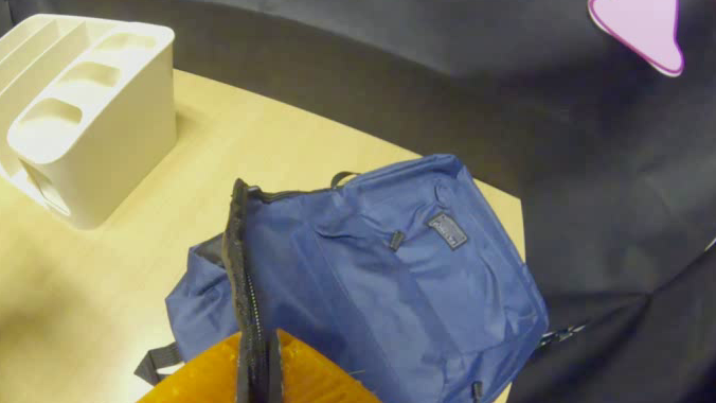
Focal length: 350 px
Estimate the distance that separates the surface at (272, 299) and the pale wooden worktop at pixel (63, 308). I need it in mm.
The Euclidean distance from the surface at (272, 299) to the pale wooden worktop at pixel (63, 308) measures 253 mm.
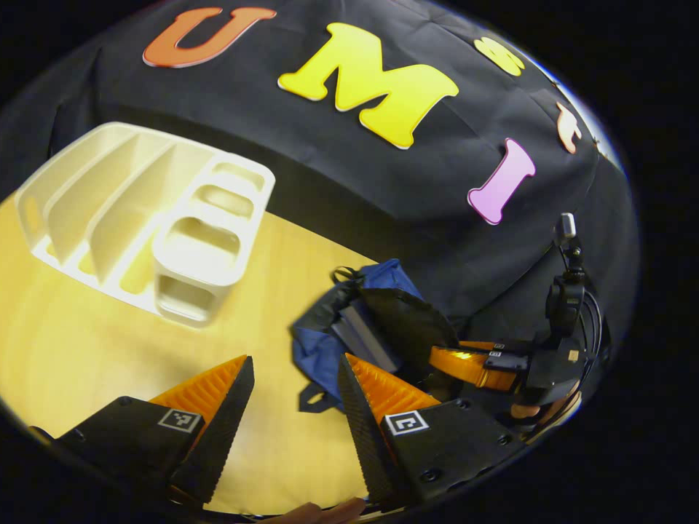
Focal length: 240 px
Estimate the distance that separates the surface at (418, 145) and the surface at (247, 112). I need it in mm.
The Euclidean distance from the surface at (418, 145) to the surface at (247, 112) measures 389 mm.
